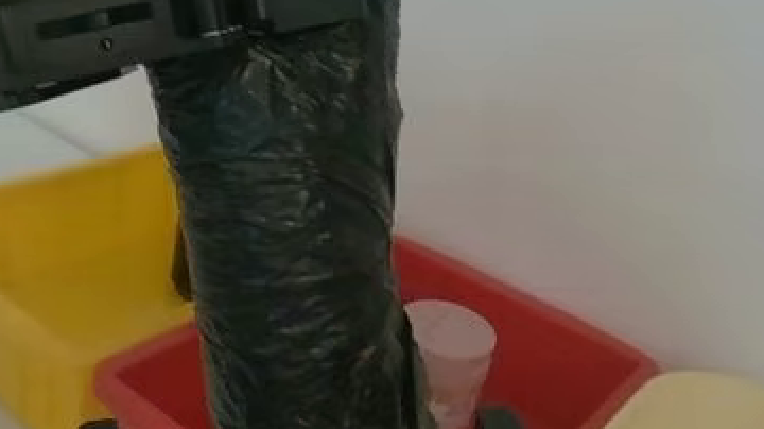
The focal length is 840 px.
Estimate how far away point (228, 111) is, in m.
0.157
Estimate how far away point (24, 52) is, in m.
0.145
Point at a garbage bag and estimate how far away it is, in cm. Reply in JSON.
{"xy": [281, 124], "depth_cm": 15.7}
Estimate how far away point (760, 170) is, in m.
0.398
